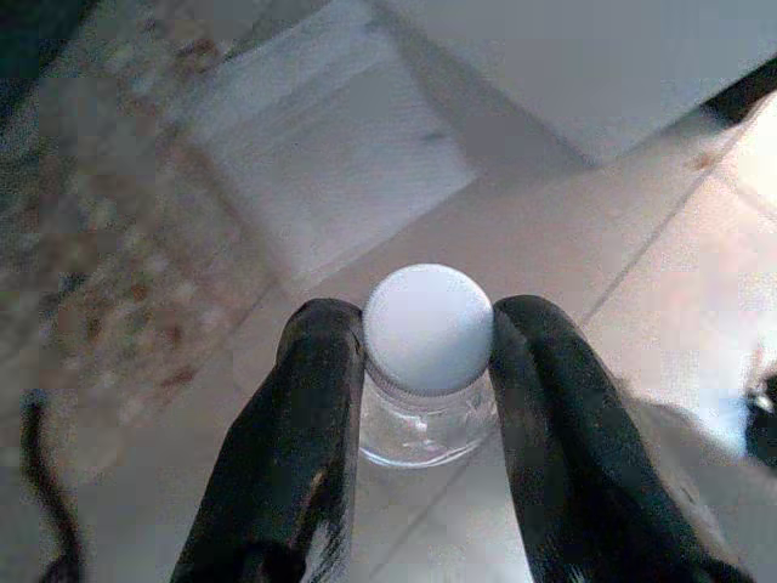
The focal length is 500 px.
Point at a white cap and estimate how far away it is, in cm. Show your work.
Location: (427, 315)
Endpoints: (427, 264), (427, 395)
Size in the image = 395 - 264 = 131 px
Actual size ≈ 2.6 cm
Distance = focal length * actual size / size in the image = 500 * 2.6 / 131 = 9.9 cm
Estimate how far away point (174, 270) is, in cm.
66.3
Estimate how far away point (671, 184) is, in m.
0.63
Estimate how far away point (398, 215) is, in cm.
64.2
